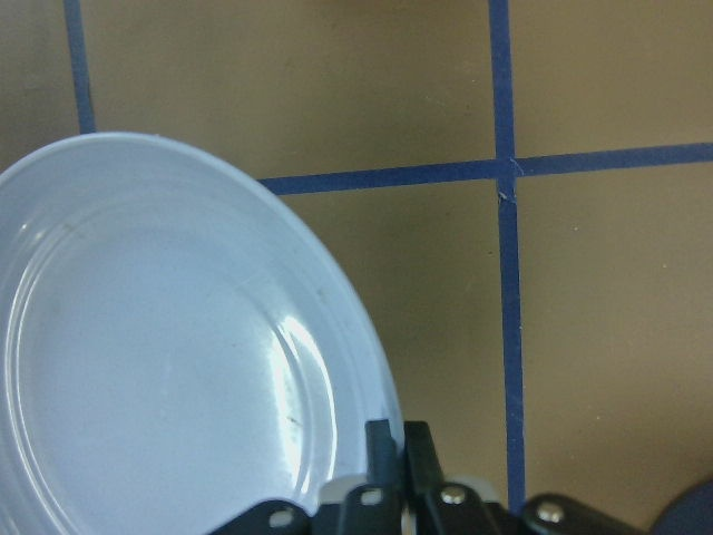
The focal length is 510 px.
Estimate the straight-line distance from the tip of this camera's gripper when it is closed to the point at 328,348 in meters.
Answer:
0.046

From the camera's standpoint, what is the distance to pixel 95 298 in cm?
19.2

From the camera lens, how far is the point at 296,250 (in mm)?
180

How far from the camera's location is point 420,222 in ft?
0.936

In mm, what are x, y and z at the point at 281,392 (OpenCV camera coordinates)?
(-30, 47, 189)

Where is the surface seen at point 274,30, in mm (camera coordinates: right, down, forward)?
(-49, -128, 282)

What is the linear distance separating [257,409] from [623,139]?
0.224m

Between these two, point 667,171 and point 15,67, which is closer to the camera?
point 667,171

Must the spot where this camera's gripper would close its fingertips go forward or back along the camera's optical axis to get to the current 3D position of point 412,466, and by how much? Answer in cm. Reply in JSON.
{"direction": "back", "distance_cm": 2.8}

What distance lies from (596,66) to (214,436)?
0.827ft

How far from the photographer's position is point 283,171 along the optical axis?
0.292 m

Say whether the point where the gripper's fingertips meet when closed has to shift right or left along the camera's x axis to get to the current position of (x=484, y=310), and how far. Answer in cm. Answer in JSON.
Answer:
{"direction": "right", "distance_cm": 5.7}

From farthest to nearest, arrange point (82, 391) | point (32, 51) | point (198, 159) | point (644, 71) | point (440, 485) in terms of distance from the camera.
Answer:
point (32, 51) → point (644, 71) → point (82, 391) → point (198, 159) → point (440, 485)

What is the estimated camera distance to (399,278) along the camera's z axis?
29.1cm

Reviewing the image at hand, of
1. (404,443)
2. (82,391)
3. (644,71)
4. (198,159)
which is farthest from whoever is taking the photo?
(644,71)

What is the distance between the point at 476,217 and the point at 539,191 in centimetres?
3.6

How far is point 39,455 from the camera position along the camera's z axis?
0.665 feet

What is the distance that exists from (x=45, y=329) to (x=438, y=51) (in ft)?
0.740

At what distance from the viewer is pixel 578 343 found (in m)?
0.283

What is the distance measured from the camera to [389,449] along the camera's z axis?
0.138 m

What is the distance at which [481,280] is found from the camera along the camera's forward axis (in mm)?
285

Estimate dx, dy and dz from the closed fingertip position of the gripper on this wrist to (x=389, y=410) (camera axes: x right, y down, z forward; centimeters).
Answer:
(-0.3, -1.4, 0.3)

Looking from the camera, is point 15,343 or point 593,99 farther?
point 593,99

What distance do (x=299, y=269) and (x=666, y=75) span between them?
0.216 metres

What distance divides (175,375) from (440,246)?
6.11 inches

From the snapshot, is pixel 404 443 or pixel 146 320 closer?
pixel 404 443

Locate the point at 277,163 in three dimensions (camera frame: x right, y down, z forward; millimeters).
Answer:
(-48, -57, 291)
